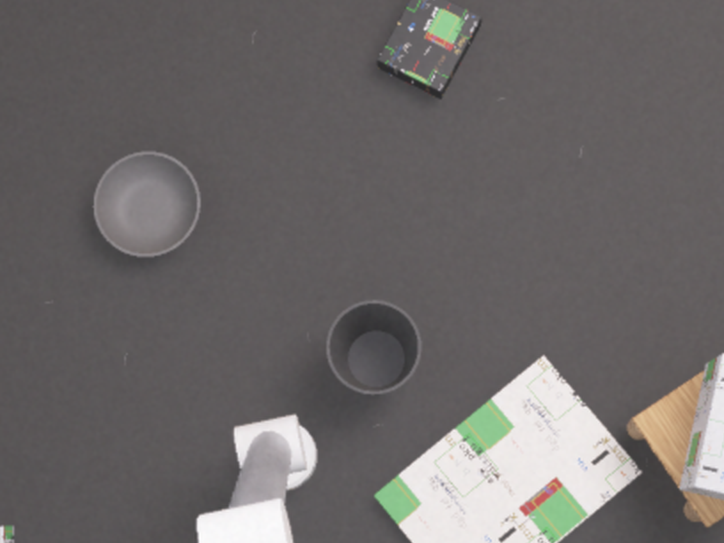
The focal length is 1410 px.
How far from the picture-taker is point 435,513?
1.37 meters

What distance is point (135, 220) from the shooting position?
4.741ft

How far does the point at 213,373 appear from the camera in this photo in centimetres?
141.6

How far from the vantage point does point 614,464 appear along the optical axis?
137.0 centimetres

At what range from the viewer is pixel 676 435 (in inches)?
51.45

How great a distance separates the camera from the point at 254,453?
1168mm

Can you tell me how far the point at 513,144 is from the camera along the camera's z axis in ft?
4.75
